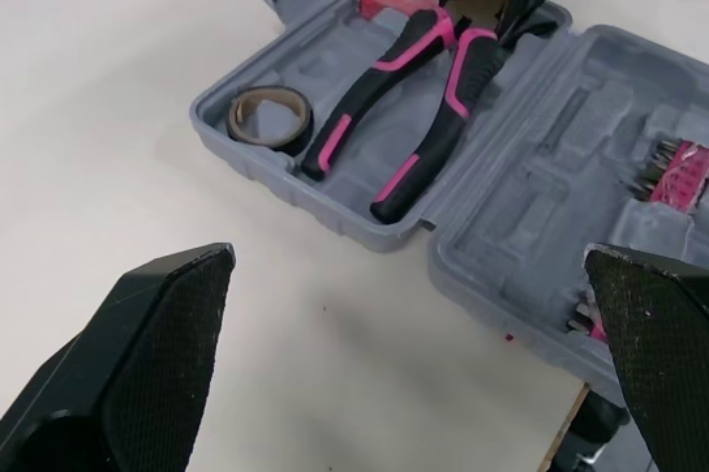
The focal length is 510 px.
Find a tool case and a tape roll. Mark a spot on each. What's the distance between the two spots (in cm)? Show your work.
Tool case: at (572, 118), depth ≈ 25.0 cm
Tape roll: at (291, 142), depth ≈ 23.7 cm
Offset in the image plane ≈ 13.7 cm
Depth offset = 25.0 − 23.7 = 1.3 cm
Straight-line distance = √(offset in the image plane² + depth offset²) = √(13.7² + 1.3²) = 13.8 cm
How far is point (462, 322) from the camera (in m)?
0.199
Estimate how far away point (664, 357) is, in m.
0.076
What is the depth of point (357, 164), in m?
0.235
